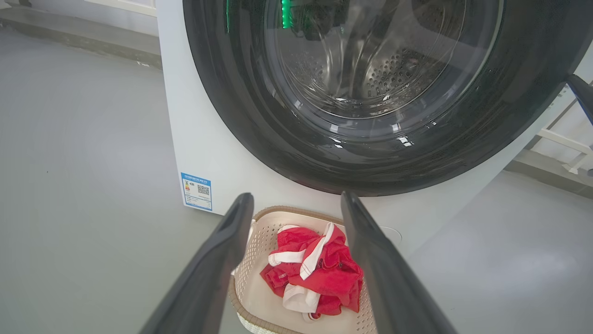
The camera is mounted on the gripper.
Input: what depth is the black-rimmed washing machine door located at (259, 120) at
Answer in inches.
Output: 13.3 inches.
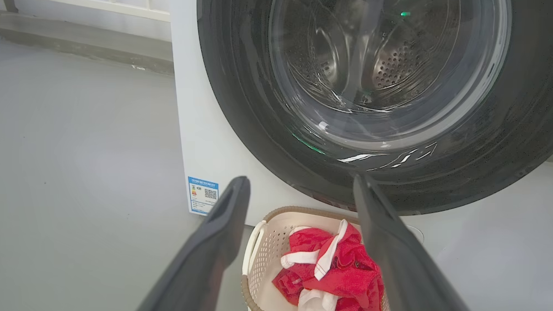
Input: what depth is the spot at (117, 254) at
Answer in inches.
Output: 22.4 inches.
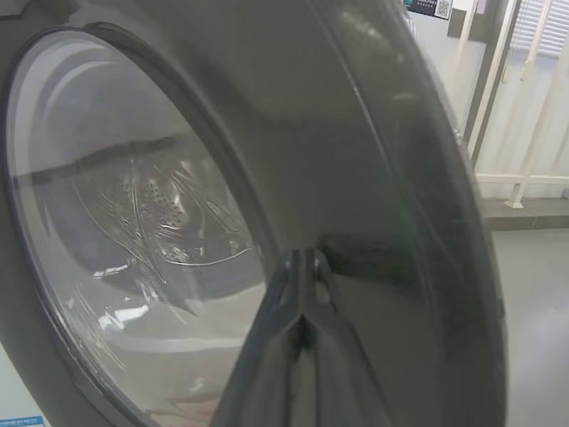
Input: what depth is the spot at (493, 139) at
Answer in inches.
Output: 60.9 inches.
